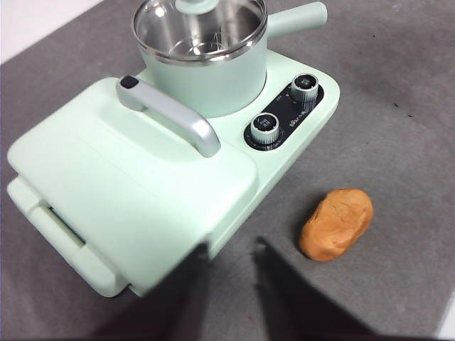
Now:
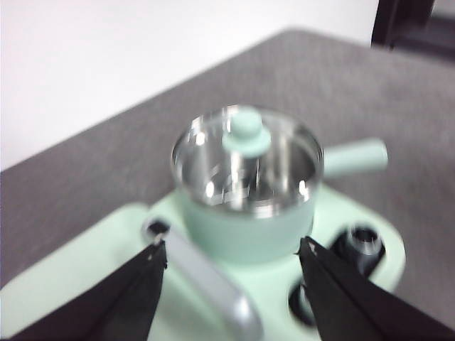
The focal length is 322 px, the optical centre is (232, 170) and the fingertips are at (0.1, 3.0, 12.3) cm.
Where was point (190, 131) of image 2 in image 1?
[149, 1]
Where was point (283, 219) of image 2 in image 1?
[233, 62]
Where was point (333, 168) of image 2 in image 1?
[279, 27]
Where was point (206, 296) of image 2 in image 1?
[174, 122]
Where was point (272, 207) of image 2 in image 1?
[224, 53]
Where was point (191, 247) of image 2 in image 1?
[159, 92]
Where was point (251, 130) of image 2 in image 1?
out of view
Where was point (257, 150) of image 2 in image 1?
[207, 5]
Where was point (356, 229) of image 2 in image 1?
[299, 78]
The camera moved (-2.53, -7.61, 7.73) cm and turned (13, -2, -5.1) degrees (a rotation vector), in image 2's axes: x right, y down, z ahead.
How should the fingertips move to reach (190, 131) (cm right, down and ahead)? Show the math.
In image 1: (149, 1)
Lens distortion: small
Corrected for the turn = (149, 1) rotated by (-13, 2, 5.1) degrees = (178, 81)
Disparity in y = 81 - 131 = -50 px
Pixels from centre = 81 - 170 = -89 px
Depth = (focal length * move down - pixels from centre * move ahead) / disparity = (322 * (-7.61) - (-89) * 7.73) / (-50) = (-2450.42 - (-687.97)) / (-50) = -1762.45 / (-50) = 35.2 cm
Right of the camera = (x - centre x) * depth / focal length = (190 - 232) * 35.2 / 322 = -4.6 cm
Down from the camera = (y - centre y) * depth / focal length = (131 - 170) * 35.2 / 322 = -4.3 cm
From the fingertips = (right, down, depth) - fingertips = (-4.6, -4.3, 35.2) - (0.1, 3.0, 12.3) = (-4.7, -7.3, 22.9) cm
If I closed now, would that point be between the fingertips? no
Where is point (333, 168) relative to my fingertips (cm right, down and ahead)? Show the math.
In image 1: (279, 27)
Lens distortion: small
Corrected for the turn = (279, 27) rotated by (-13, 2, 5.1) degrees = (296, 112)
Disparity in y = 112 - 168 = -56 px
Pixels from centre = 112 - 170 = -58 px
Depth = (focal length * move down - pixels from centre * move ahead) / disparity = (322 * (-7.61) - (-58) * 7.73) / (-56) = (-2450.42 - (-448.34)) / (-56) = -2002.08 / (-56) = 35.8 cm
Right of the camera = (x - centre x) * depth / focal length = (333 - 232) * 35.8 / 322 = 11.2 cm
Down from the camera = (y - centre y) * depth / focal length = (168 - 170) * 35.8 / 322 = -0.2 cm
From the fingertips = (right, down, depth) - fingertips = (11.2, -0.2, 35.8) - (0.1, 3.0, 12.3) = (11.1, -3.2, 23.5) cm
If I closed now, would that point be between the fingertips? no
